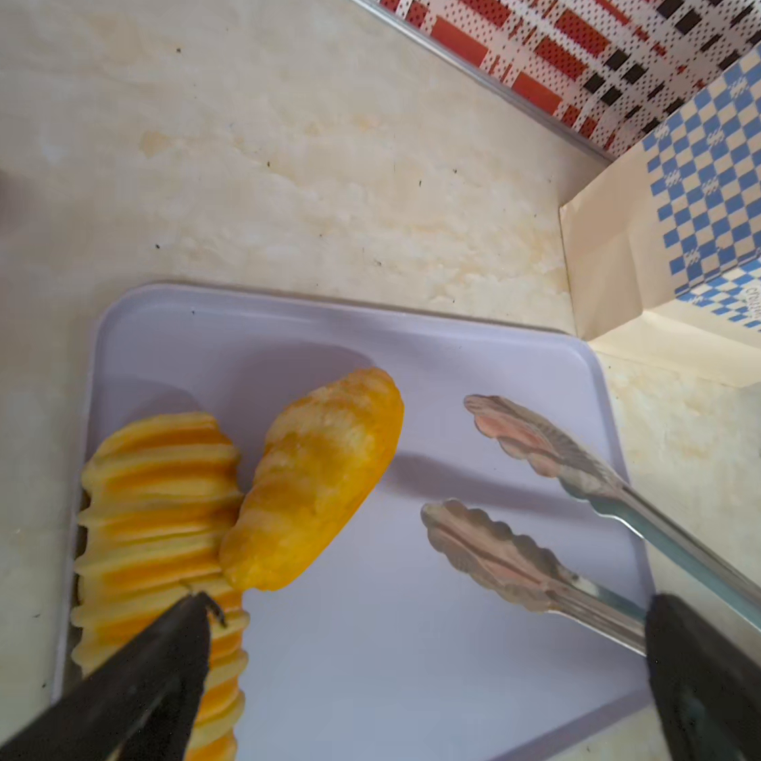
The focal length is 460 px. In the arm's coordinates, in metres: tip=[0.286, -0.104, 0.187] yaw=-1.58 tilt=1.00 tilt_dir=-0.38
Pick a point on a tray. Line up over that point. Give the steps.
Tray: pixel (402, 673)
Where the gripper would land: (252, 606)
Error right in the picture ≈ 0.086 m
Error up in the picture ≈ -0.033 m
Picture right, in the arm's axes = (cos(yaw), sin(yaw)) = (cos(-1.58), sin(-1.58)) = (-0.009, -1.000)
Picture up, in the arm's axes = (-sin(yaw), cos(yaw)) = (1.000, -0.009)
Move = error right · picture right + error up · picture up = 0.086 · (-0.009, -1.000) + (-0.033) · (1.000, -0.009) = (-0.034, -0.086) m
New position = tip + move = (0.286, -0.104) + (-0.034, -0.086) = (0.252, -0.190) m
Length of the move = √((-0.034)² + (-0.086)²) = 0.092 m
Lined up to begin with (within 0.02 m)? 0.092 ≥ 0.02, so no
